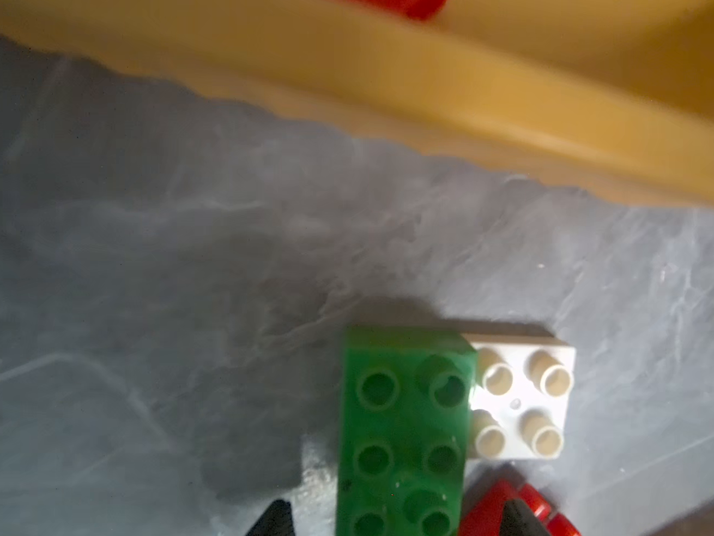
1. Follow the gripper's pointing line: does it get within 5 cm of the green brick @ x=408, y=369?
yes
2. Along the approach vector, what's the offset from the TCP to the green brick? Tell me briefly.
The green brick: 0.7 cm.
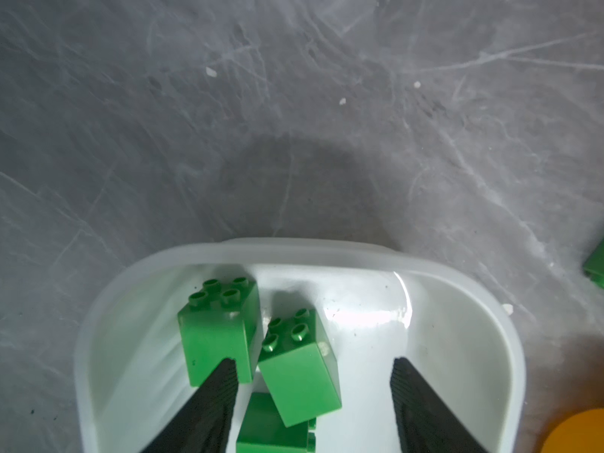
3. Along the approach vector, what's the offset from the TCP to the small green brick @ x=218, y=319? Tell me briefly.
The small green brick @ x=218, y=319: 2.9 cm.
